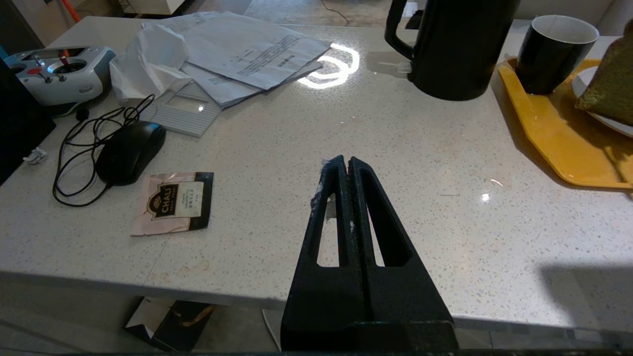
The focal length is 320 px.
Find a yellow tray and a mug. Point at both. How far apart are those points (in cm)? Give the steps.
Yellow tray: at (585, 150), depth ~ 45.5 cm
Mug: at (561, 36), depth ~ 50.3 cm
Offset in the image plane ~ 18.6 cm
Depth offset = 50.3 - 45.5 = 4.8 cm
Total distance = sqrt(offset in the image plane**2 + depth offset**2) = sqrt(18.6**2 + 4.8**2) = 19.2 cm
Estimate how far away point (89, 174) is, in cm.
44.2
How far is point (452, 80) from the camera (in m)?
0.510
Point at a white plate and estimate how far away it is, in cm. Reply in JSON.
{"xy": [581, 87], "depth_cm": 50.7}
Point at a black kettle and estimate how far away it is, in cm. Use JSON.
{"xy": [465, 26], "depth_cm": 45.0}
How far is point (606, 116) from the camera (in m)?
0.456
